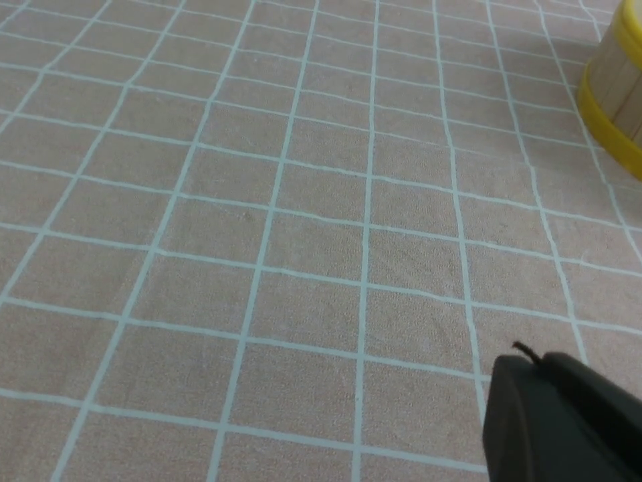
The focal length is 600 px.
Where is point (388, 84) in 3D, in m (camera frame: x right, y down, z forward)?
(0.046, -0.107, 0.415)

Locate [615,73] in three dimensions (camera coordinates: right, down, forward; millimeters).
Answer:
(187, -106, 396)

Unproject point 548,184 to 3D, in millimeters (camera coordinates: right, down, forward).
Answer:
(134, -33, 364)

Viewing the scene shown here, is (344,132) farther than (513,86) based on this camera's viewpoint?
No

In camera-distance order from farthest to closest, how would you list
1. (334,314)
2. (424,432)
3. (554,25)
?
(554,25) > (334,314) > (424,432)

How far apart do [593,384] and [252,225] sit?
203 mm

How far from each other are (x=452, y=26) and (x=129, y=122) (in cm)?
29.8

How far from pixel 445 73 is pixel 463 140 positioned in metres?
0.08

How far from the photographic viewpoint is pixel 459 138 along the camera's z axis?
381 millimetres

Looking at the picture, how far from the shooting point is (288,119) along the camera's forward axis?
360 mm

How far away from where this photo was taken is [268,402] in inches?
8.77

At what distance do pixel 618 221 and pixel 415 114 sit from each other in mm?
135

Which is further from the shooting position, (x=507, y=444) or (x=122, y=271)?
(x=122, y=271)

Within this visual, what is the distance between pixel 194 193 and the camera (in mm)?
297

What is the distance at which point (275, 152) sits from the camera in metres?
0.34

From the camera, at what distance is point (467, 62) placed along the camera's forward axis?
1.511ft

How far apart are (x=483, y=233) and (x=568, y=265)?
45 mm

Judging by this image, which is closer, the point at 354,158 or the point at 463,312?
the point at 463,312

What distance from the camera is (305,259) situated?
0.919 ft

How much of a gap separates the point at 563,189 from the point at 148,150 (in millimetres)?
238

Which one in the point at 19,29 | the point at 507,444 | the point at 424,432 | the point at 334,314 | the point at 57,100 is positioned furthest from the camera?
the point at 19,29

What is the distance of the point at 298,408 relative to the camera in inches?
8.82

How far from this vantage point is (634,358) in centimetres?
27.7
